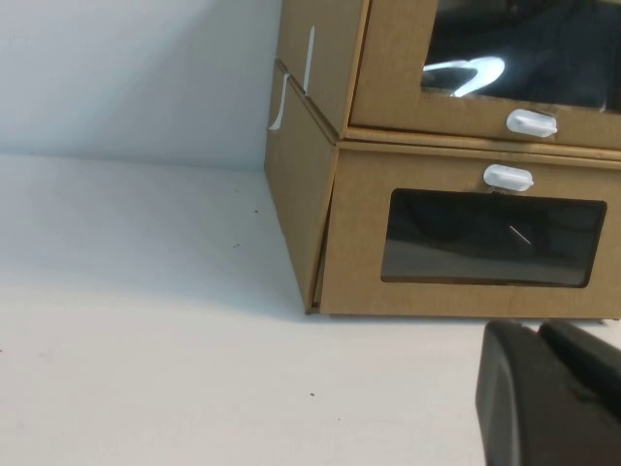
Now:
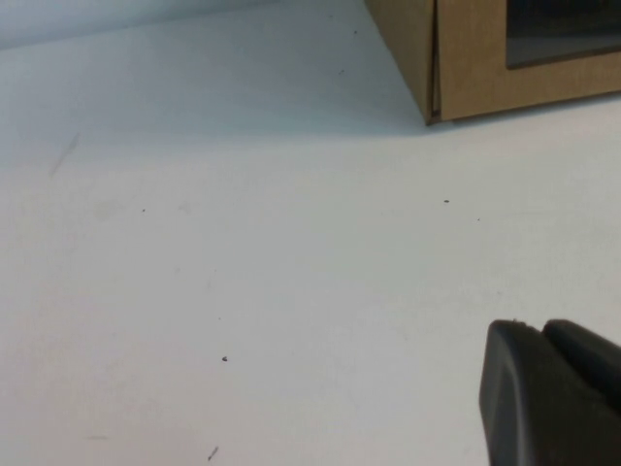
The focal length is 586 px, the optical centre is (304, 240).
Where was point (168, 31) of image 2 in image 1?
[78, 168]
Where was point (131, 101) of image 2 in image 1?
[21, 229]
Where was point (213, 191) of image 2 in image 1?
[85, 341]
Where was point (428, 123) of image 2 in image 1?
[307, 312]
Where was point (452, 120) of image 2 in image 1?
[329, 314]
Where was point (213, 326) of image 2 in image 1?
out of view
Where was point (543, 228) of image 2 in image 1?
[394, 437]
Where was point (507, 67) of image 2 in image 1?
[382, 279]
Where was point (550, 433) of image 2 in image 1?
on the gripper
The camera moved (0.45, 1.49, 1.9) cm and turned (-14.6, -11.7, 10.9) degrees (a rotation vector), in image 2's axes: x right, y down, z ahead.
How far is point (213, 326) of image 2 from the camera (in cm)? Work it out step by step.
Same point in image 1: out of view, so can't triangulate
Depth: about 30.2 cm
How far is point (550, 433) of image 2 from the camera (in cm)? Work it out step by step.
Same point in image 1: it moves with the camera, so can't triangulate
Depth: about 7.5 cm
